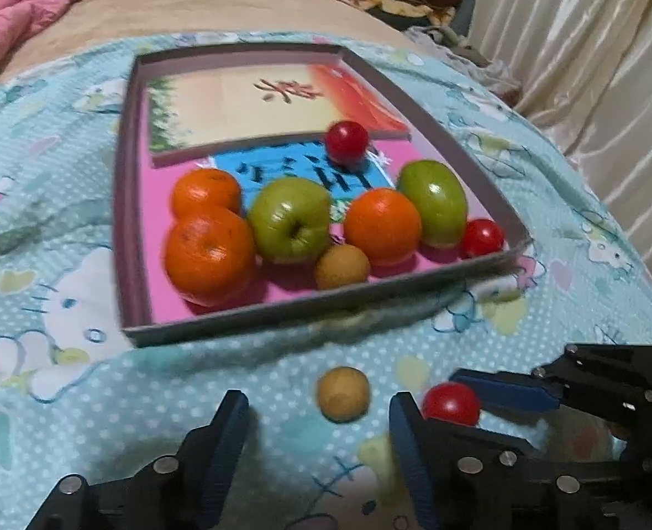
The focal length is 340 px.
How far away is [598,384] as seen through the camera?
11.4 cm

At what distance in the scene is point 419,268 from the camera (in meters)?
0.19

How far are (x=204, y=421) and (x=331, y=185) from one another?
0.16 meters

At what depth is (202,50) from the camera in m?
0.28

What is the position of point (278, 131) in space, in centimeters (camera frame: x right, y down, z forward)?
(-3.3, -9.5, 22.8)

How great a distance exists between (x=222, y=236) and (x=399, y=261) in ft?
0.29

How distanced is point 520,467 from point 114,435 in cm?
12.4

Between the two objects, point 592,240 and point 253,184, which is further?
point 592,240

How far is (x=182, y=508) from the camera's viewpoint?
57 millimetres

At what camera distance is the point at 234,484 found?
0.355 ft

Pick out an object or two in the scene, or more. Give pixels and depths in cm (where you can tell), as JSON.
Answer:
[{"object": "shallow grey tray", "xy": [130, 209], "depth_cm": 16.4}, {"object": "small tan round fruit", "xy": [342, 402], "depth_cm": 13.1}, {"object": "pink quilt", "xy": [15, 16]}]

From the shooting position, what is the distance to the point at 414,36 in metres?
1.24

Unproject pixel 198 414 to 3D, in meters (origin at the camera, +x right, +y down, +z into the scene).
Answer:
(-0.048, 0.055, 0.113)

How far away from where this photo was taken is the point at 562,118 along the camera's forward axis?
1.09 meters

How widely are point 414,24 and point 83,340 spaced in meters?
1.77

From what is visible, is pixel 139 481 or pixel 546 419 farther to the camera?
pixel 546 419

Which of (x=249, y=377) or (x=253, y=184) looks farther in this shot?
(x=253, y=184)

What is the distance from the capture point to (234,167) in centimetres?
20.8
